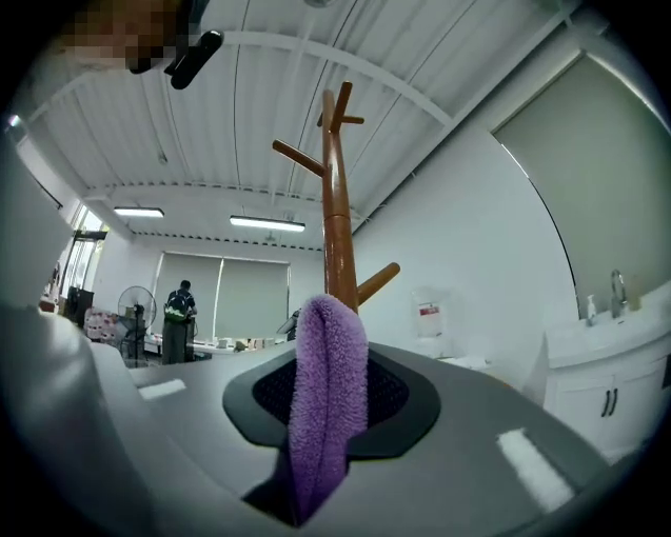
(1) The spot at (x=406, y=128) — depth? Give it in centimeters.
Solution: Approximately 125.4cm
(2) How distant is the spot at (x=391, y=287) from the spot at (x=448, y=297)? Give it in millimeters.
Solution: Approximately 815mm
